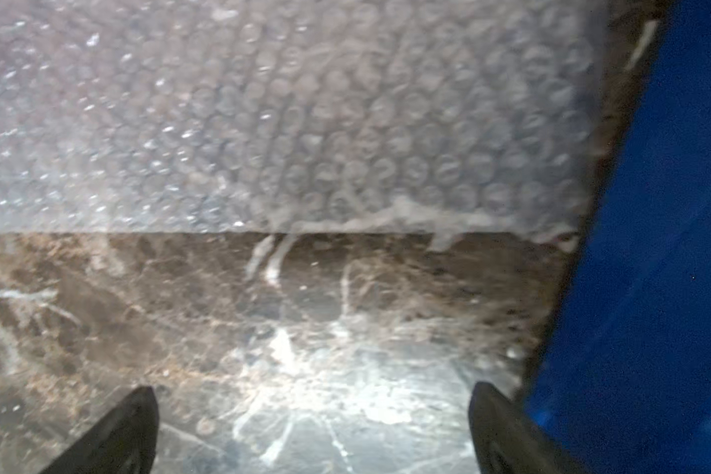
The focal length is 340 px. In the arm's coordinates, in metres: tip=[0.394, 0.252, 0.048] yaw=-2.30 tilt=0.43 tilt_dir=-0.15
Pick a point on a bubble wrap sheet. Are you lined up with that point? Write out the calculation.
Bubble wrap sheet: at (302, 73)
Spot straight below the gripper: (337, 343)
Gap right in the picture ≈ -0.012 m
Gap up in the picture ≈ 0.093 m
Picture right, in the arm's axes = (cos(yaw), sin(yaw)) = (cos(-2.30), sin(-2.30)) = (-0.666, -0.746)
Picture up, in the arm's axes = (-sin(yaw), cos(yaw)) = (0.746, -0.666)
Move = gap right · picture right + gap up · picture up = -0.012 · (-0.666, -0.746) + 0.093 · (0.746, -0.666) = (0.077, -0.053) m
New position = tip + move = (0.394, 0.252) + (0.077, -0.053) = (0.471, 0.199) m
Distance to move = √(0.077² + (-0.053)²) = 0.093 m
Lined up (within 0.02 m)? 0.093 ≥ 0.02, so no
